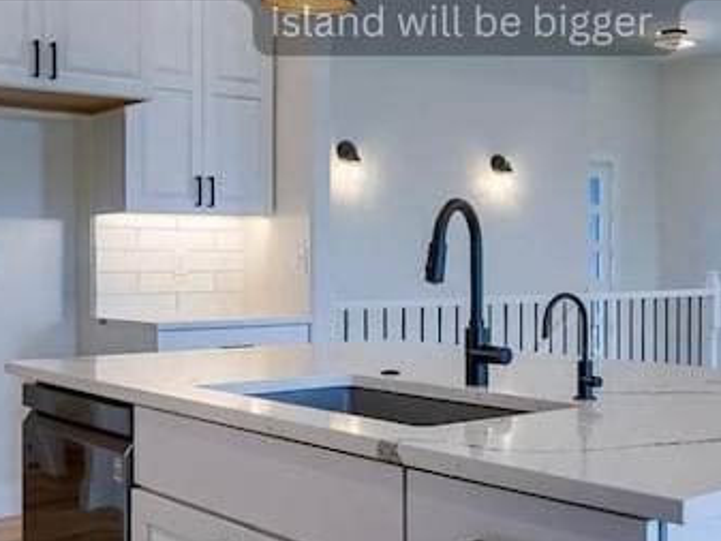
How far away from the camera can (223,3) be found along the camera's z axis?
16.1ft

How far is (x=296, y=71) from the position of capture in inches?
194

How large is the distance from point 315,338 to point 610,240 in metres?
5.57

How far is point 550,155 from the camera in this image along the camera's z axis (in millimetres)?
8482

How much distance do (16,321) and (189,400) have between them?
3031 millimetres

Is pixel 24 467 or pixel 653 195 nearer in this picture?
pixel 24 467

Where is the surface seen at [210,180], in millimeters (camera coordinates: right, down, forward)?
(-693, -421, 4847)

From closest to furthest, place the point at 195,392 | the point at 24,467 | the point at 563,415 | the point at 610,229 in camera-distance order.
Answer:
the point at 563,415 < the point at 195,392 < the point at 24,467 < the point at 610,229

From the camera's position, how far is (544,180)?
332 inches

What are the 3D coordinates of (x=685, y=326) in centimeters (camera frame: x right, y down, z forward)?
(245, 42, 744)

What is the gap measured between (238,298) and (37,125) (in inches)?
49.5

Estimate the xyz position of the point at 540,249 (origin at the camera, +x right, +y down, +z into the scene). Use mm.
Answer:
(1505, -179, 8373)

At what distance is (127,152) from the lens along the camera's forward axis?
15.2 feet

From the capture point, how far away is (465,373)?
90.8 inches

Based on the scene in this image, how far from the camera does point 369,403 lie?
2.42 m

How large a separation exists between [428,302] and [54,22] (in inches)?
96.5

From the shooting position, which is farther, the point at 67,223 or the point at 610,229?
the point at 610,229

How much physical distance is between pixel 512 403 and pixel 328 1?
5.72 feet

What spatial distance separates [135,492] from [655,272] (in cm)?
839

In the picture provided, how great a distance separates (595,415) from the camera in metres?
1.76

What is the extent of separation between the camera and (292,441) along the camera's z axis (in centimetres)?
181

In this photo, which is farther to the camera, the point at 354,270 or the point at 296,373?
the point at 354,270

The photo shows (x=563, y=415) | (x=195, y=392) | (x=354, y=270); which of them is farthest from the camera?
(x=354, y=270)
